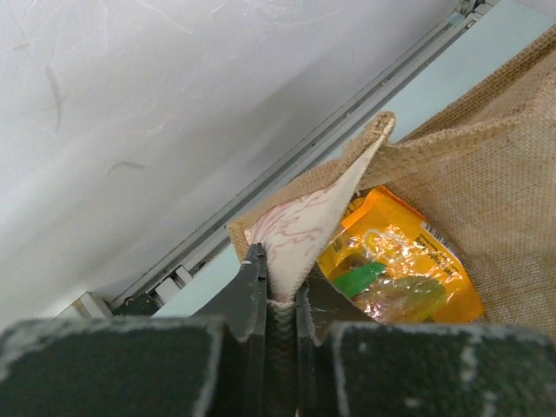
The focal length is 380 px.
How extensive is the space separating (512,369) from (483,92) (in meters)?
0.19

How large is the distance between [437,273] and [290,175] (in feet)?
0.84

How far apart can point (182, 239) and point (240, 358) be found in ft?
1.46

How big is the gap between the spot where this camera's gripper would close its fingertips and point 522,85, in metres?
0.13

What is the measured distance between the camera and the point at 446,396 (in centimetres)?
3.0

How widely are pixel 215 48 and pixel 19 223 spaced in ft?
0.70

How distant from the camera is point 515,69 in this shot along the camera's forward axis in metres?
0.18

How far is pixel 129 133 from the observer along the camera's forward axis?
1.036 ft

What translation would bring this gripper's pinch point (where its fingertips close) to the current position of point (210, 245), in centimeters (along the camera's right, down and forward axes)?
(-8.4, 2.6, 30.7)

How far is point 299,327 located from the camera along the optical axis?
7.6 centimetres

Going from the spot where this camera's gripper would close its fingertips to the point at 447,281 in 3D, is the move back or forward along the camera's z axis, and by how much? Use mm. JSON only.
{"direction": "forward", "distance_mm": 138}

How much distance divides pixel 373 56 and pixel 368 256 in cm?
34.6

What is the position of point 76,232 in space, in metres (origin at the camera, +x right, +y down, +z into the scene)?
(-0.184, 0.022, 0.346)

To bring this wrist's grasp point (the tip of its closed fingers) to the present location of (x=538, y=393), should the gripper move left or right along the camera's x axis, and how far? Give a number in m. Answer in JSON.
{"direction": "right", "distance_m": 0.018}

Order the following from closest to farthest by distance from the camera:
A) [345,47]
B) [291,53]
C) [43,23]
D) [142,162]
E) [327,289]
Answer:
[327,289]
[43,23]
[142,162]
[291,53]
[345,47]

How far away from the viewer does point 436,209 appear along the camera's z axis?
0.936 feet

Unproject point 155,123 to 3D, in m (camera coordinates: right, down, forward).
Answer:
(-0.106, -0.074, 0.327)

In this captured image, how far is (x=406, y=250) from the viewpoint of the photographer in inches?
11.36

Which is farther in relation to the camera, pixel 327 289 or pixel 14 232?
pixel 14 232

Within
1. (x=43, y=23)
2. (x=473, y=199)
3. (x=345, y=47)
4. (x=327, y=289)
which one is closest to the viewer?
(x=327, y=289)

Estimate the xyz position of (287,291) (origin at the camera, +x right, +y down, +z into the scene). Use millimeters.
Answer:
(3, 22, 99)

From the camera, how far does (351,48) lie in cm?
47.1

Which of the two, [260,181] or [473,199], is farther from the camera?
[260,181]

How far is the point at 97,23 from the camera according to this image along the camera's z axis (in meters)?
0.24

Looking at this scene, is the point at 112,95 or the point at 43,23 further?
the point at 112,95

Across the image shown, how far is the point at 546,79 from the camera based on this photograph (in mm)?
157

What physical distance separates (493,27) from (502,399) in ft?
2.18
